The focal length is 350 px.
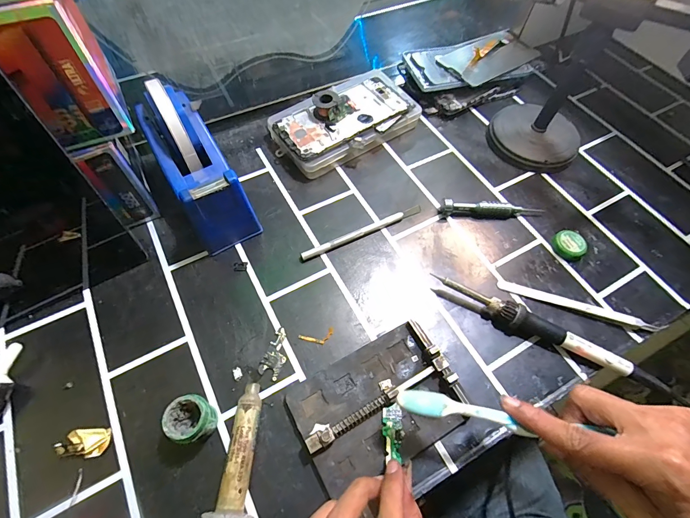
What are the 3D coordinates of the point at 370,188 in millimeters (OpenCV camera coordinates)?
(28, -79, 392)

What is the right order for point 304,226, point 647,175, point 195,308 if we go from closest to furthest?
point 195,308, point 304,226, point 647,175

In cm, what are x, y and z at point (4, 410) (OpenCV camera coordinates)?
(-26.2, 11.6, 26.5)

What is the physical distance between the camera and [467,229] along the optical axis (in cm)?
36.7

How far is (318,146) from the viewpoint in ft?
1.260

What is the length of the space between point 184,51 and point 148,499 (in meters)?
0.396

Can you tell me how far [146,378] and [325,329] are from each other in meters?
0.153

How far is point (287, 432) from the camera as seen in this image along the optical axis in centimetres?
27.0

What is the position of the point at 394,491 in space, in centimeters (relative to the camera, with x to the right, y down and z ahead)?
(3.1, 14.9, 22.2)

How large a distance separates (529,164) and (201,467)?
1.455ft

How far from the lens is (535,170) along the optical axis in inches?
16.02

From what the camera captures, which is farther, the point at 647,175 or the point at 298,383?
the point at 647,175

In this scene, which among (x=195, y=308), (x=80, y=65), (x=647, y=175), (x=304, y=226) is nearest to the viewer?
(x=80, y=65)

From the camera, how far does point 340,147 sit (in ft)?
1.279

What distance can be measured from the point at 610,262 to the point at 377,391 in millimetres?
279

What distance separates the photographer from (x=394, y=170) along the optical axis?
1.343 ft

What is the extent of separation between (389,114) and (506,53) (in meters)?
0.216

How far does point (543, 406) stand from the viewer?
28.4 centimetres

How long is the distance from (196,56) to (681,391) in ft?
4.871

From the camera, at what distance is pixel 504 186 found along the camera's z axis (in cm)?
40.0

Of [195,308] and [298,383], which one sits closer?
[298,383]

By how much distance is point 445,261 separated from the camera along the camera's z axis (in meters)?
0.351

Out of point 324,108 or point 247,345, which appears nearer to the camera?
point 247,345
